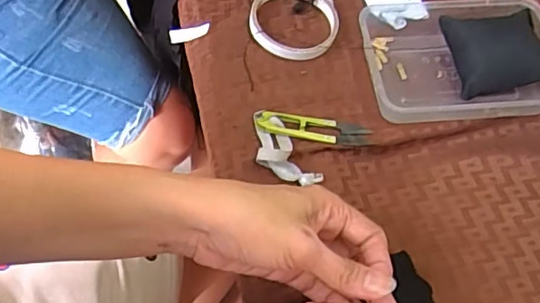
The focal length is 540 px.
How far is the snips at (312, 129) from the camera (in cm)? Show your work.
Edge pixels: (253, 120), (370, 139)
Actual span ≈ 10.2 cm
Span in the image = √((370 - 253)² + (139 - 120)²) = 119 px
Distance = focal length × actual span / span in the image = 540 × 10.2 / 119 = 46.3 cm
